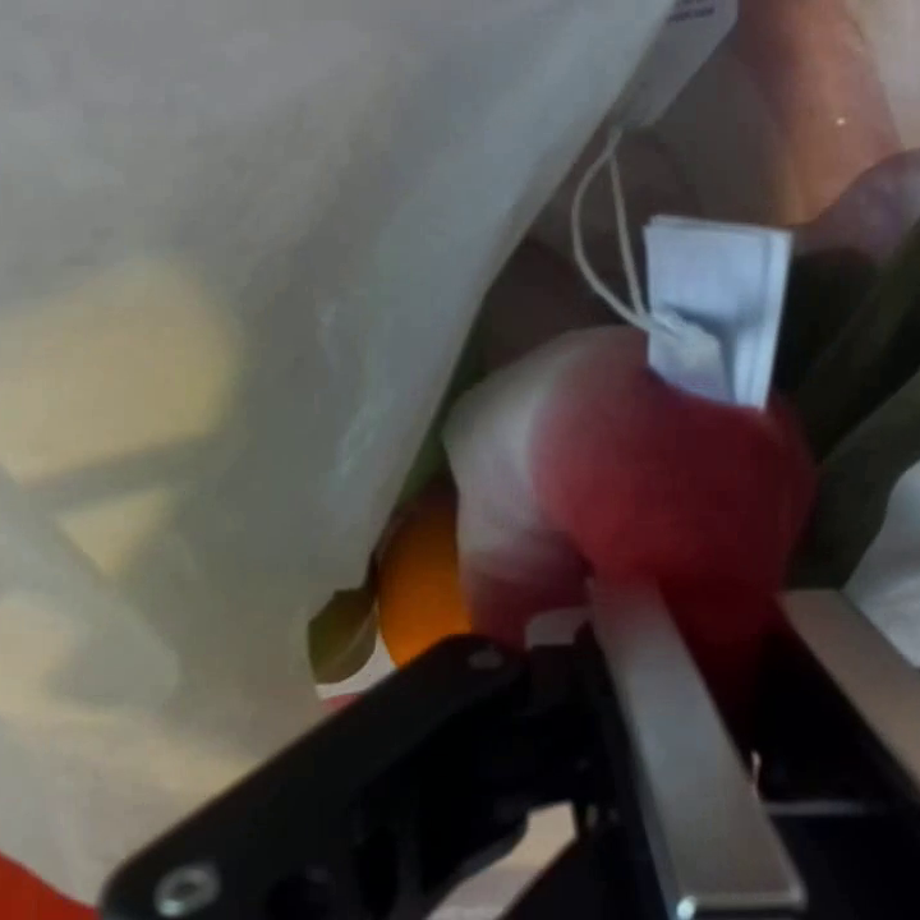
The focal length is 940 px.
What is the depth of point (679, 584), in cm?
12.9
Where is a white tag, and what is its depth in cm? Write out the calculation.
Position in the image: (716, 263)
Edge pixels: (695, 394), (720, 222)
Apparent size = sqrt((720 - 695)**2 + (394 - 222)**2) = 174 px
Physical size ~ 2.4 cm
Depth = focal length * physical size / apparent size = 940 * 2.4 / 174 = 13.0 cm
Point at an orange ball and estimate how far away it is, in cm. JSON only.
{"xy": [432, 541], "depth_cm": 18.7}
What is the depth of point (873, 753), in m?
0.10
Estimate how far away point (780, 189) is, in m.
0.20
